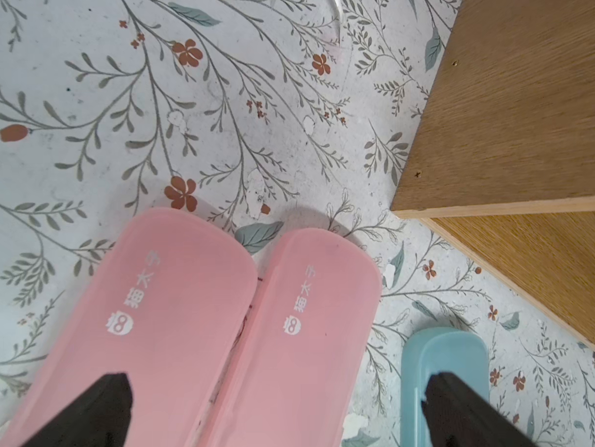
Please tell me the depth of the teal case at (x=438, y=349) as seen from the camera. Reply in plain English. From where the picture was taken, the teal case at (x=438, y=349) is about 9.3 inches away.
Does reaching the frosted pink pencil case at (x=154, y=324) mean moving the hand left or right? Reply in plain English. Relative to the gripper, the frosted pink pencil case at (x=154, y=324) is on the left.
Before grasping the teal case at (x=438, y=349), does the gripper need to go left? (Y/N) N
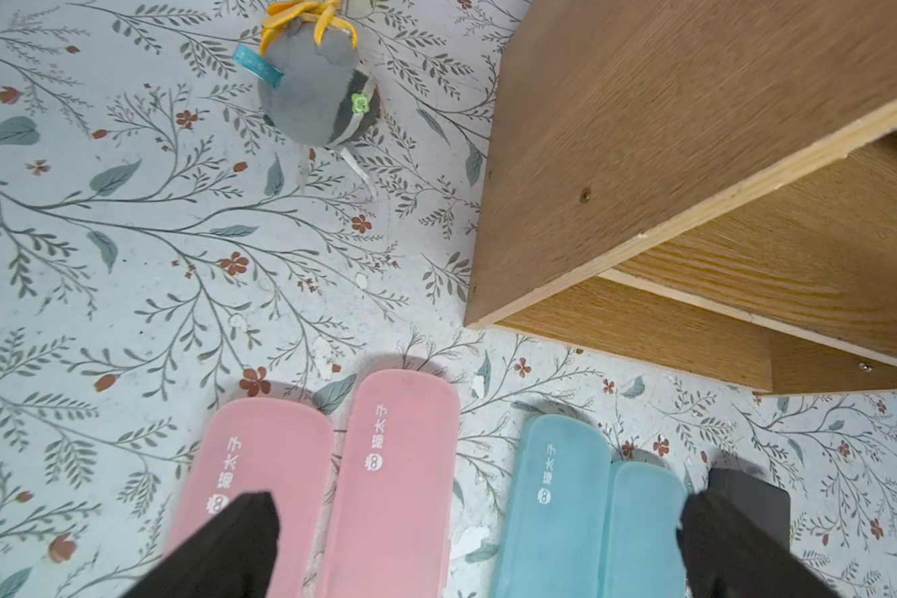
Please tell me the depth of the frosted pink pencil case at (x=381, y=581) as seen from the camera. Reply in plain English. From where the picture was taken, the frosted pink pencil case at (x=381, y=581) is about 11.2 inches away.
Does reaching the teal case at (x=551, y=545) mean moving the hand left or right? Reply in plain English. Relative to the gripper, the teal case at (x=551, y=545) is on the right.
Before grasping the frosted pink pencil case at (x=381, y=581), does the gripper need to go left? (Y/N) Y
